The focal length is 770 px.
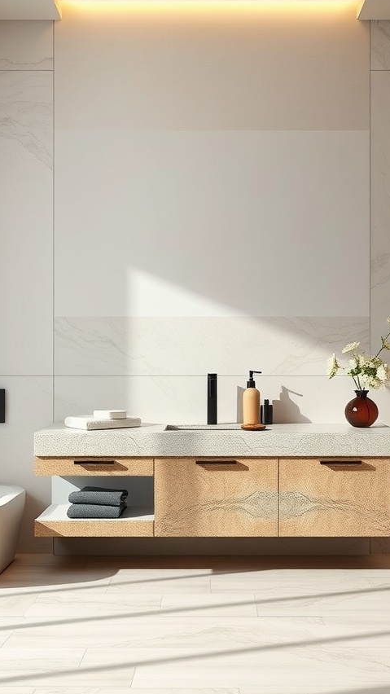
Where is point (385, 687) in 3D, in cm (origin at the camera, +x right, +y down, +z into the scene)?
(58, 104, 229)

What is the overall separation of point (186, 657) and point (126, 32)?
292 centimetres

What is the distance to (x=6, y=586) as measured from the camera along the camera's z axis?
10.8 feet

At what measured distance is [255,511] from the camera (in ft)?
11.0

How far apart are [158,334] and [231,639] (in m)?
1.62

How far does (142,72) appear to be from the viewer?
3.85 meters

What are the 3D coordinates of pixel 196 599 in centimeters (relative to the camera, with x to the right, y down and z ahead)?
(1, 104, 314)

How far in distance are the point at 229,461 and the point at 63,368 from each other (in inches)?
39.9

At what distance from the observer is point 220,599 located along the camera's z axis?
10.3 feet

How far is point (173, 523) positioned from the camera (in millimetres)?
3359

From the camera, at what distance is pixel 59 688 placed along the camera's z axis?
7.53 ft

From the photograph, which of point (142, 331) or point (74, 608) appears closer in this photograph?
point (74, 608)

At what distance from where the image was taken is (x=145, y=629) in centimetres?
279

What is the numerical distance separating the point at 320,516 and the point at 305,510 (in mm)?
71

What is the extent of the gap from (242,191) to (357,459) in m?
1.43

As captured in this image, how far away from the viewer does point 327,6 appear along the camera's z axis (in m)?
3.83

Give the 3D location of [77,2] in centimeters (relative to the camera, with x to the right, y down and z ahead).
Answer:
(-58, -170, 385)

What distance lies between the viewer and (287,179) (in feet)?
12.6

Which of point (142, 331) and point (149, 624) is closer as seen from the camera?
point (149, 624)

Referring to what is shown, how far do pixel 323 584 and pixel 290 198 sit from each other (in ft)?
6.08

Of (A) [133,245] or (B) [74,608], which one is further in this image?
(A) [133,245]
